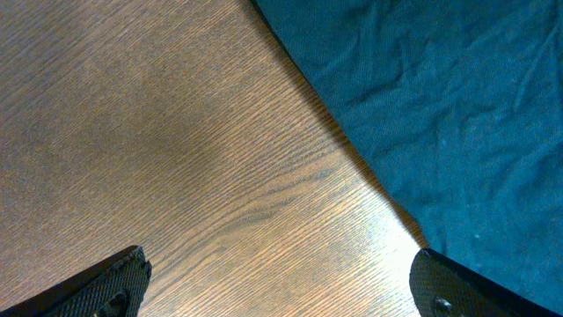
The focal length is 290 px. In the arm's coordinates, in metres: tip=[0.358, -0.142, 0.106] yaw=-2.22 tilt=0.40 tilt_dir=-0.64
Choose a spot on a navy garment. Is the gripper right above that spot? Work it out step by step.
Navy garment: pixel (433, 74)
Spot straight below the gripper: (280, 199)
Offset right in the image ~ 0.100 m
Offset up in the image ~ 0.086 m
Image right, in the arm's axes = (cos(yaw), sin(yaw)) = (cos(-2.22), sin(-2.22)) = (-0.605, -0.797)
Image up, in the arm's axes = (-sin(yaw), cos(yaw)) = (0.797, -0.605)
Move = offset right * image right + offset up * image up = 0.100 * (-0.605, -0.797) + 0.086 * (0.797, -0.605) = (0.008, -0.132) m
Goal = tip + move = (0.358, -0.142) + (0.008, -0.132) = (0.366, -0.274) m
Distance to move = sqrt(0.008**2 + (-0.132)**2) = 0.132 m
Lined up (within 0.02 m)? 0.132 >= 0.02, so no
